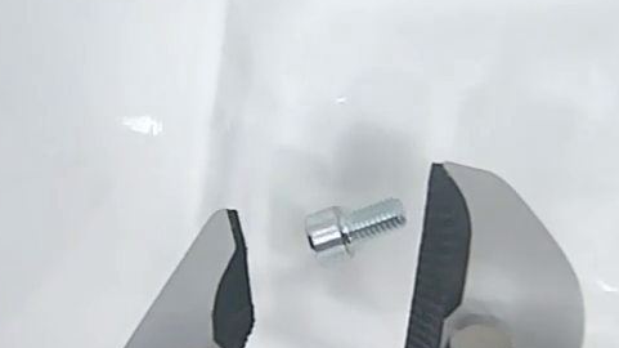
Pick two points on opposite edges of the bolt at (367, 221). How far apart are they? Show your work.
True span ≈ 2.4 cm
Edges: (306, 239), (404, 212)
Span in the image = √((404 − 306)² + (239 − 212)²) = 102 px
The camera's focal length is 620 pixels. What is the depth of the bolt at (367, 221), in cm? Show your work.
Depth = focal length × true span / span in the image = 620 × 2.4 / 102 = 14.6 cm
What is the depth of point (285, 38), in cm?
13.3
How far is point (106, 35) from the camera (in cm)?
13.8
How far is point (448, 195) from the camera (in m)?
0.110
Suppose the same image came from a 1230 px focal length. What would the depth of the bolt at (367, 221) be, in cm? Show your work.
Depth = focal length × true span / span in the image = 1230 × 2.4 / 102 = 28.9 cm
